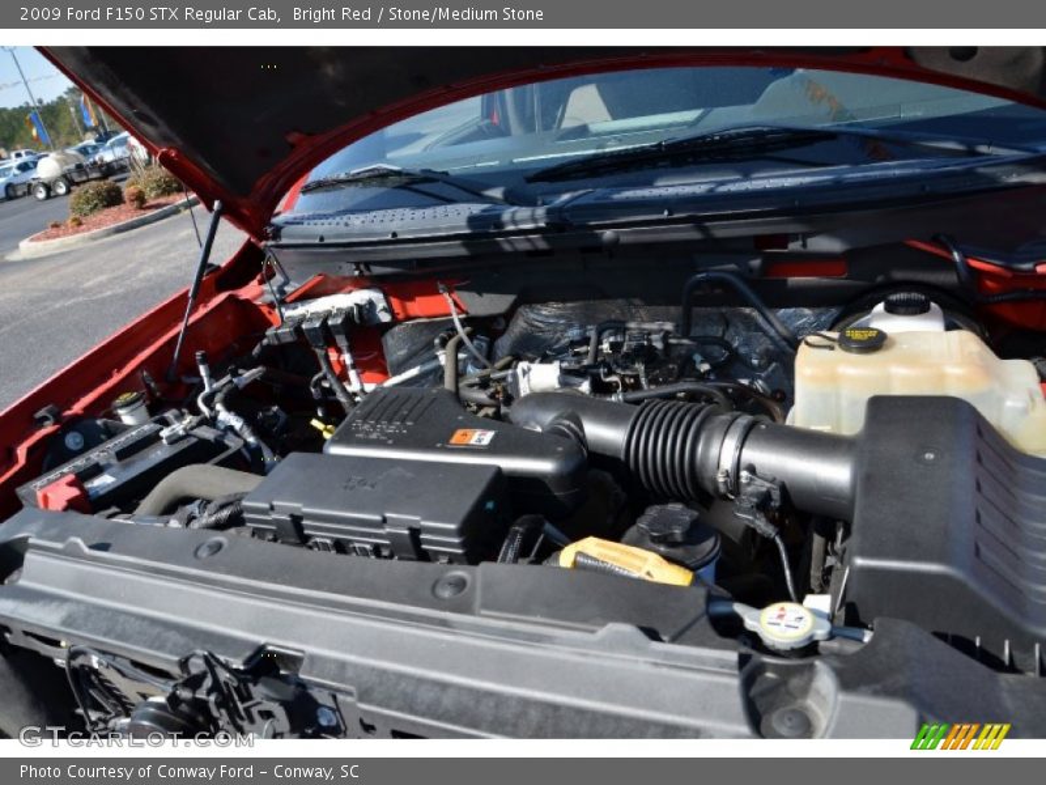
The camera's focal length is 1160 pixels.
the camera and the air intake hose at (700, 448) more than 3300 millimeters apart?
No
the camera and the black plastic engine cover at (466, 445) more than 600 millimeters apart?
Yes
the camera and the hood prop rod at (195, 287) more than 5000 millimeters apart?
No
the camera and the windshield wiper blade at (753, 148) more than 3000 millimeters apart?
No
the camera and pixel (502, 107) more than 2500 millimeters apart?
No
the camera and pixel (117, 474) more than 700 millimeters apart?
Yes
